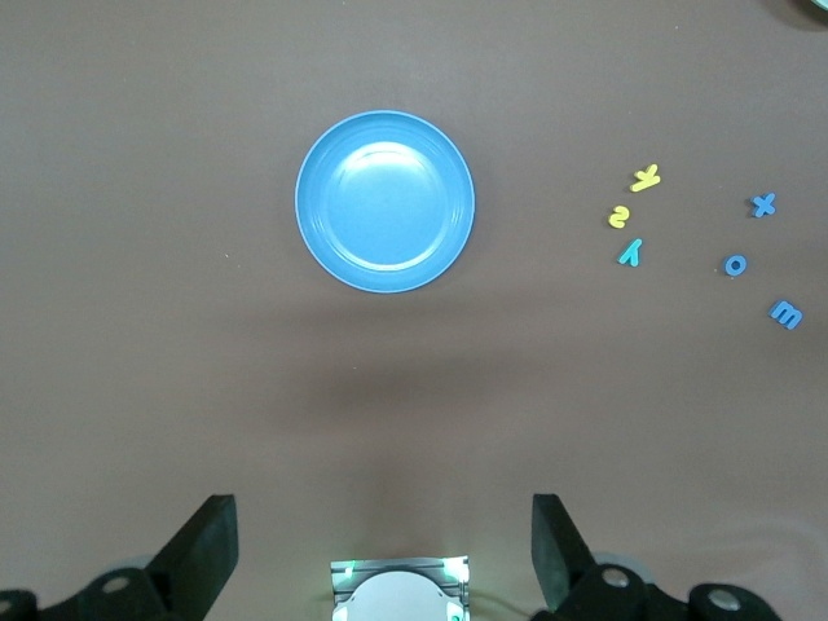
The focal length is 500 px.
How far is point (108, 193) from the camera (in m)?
0.566
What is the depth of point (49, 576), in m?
0.699
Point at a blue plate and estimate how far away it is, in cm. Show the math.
Position in the image: (383, 186)
Endpoints: (320, 137), (449, 266)
Apparent size = sqrt((449 - 320)**2 + (266 - 137)**2) = 182 px
True size ~ 19.9 cm
Distance from the camera = focal length * true size / apparent size = 500 * 19.9 / 182 = 54.7 cm
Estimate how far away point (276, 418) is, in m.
0.644
